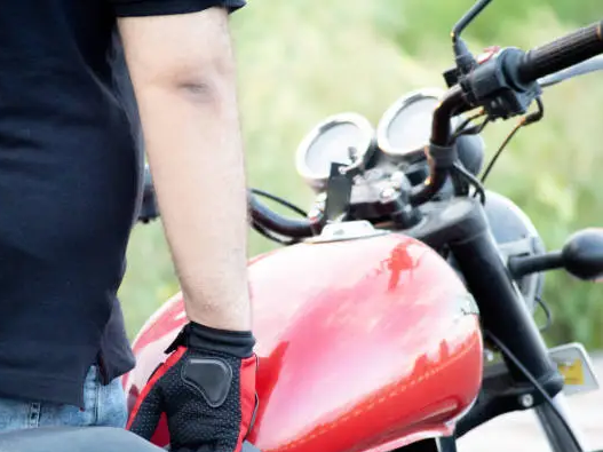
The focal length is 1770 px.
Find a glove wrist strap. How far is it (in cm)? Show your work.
Location: (215, 340)
Endpoints: (175, 338), (254, 345)
Apparent size = sqrt((254 - 175)**2 + (345 - 338)**2) = 79 px
Real size ~ 7.3 cm
Distance from the camera = focal length * real size / apparent size = 1770 * 7.3 / 79 = 163.6 cm
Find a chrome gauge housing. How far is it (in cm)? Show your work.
Location: (418, 129)
Endpoints: (381, 118), (483, 151)
Apparent size = sqrt((483 - 381)**2 + (151 - 118)**2) = 107 px
Real size ~ 13.9 cm
Distance from the camera = focal length * real size / apparent size = 1770 * 13.9 / 107 = 229.9 cm
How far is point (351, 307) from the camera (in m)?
1.81
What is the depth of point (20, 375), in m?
1.60
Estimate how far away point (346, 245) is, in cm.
190.4
